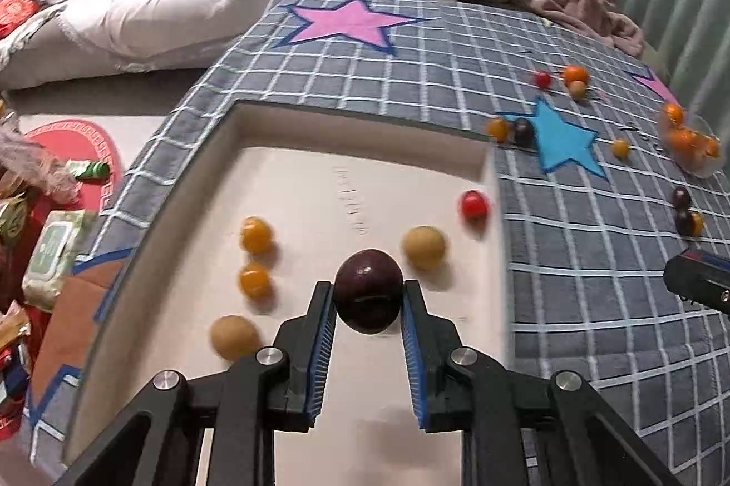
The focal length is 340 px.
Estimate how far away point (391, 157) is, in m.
0.27
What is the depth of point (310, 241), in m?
0.22
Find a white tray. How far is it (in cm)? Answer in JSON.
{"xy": [358, 132], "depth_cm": 26.3}
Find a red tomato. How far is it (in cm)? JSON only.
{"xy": [474, 204], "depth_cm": 22.6}
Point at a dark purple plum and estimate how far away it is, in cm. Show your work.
Location: (369, 293)
Endpoints: (358, 332), (378, 250)
Span in pixels = √((378 - 358)² + (332 - 250)²) = 84 px
Actual span ≈ 3.0 cm
Distance = focal length × actual span / span in pixels = 340 × 3.0 / 84 = 12.1 cm
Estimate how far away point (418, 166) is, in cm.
26.7
